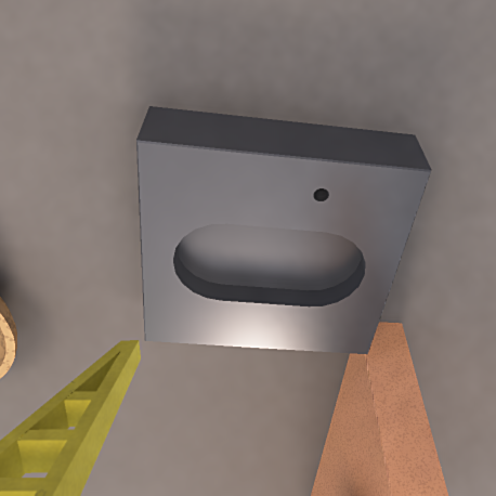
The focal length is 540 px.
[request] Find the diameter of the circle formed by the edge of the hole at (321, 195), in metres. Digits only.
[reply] 0.005
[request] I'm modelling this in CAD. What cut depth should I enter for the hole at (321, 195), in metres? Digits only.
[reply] 0.007
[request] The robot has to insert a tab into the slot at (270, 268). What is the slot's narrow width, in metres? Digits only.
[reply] 0.037
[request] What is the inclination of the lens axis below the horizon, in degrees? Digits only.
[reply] 51
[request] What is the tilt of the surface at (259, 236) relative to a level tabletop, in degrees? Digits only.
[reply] 0
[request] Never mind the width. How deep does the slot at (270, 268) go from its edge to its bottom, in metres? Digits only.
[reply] 0.009
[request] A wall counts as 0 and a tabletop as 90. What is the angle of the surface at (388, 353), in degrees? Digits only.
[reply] 0
